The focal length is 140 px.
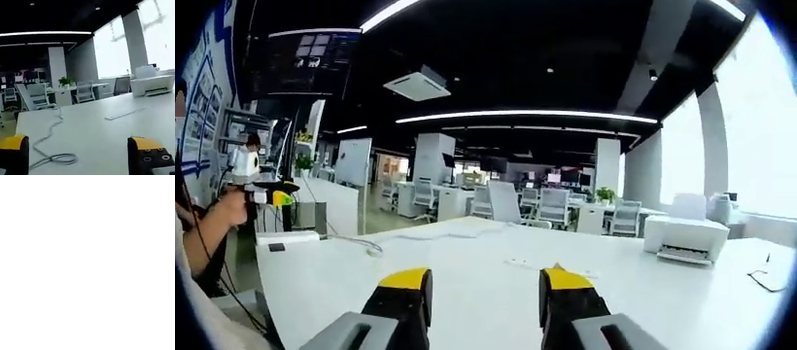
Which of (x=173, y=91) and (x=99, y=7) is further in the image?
(x=99, y=7)

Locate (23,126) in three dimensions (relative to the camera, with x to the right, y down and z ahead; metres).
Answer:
(-0.326, 0.213, 0.648)

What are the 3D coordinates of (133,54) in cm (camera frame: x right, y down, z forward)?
(122.1, -83.8, 342.9)

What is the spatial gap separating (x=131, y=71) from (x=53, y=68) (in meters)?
3.196

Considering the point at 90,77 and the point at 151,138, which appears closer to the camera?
the point at 151,138

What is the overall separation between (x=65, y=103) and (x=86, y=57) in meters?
2.727

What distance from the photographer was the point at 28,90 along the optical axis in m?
2.944

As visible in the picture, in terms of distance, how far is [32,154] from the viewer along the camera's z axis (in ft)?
1.221

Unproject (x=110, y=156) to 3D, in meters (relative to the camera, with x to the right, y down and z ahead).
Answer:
(0.065, 0.187, 0.342)

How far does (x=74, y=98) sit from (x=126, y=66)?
5.531 ft

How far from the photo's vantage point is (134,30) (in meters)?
3.243

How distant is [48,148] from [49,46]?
18.291ft

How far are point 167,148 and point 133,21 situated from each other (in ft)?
11.769

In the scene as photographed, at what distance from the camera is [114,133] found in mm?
499

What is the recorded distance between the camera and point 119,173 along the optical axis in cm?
25.8

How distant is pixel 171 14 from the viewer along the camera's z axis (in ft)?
7.443

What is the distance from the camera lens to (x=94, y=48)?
496.1cm

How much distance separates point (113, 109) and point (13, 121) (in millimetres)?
3392

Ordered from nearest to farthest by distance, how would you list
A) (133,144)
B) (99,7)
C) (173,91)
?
1. (133,144)
2. (173,91)
3. (99,7)

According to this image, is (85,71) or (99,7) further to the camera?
(85,71)

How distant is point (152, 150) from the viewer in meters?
0.084

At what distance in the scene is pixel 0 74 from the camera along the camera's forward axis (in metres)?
4.505

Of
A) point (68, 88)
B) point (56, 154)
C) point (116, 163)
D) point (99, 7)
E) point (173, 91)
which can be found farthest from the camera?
point (68, 88)
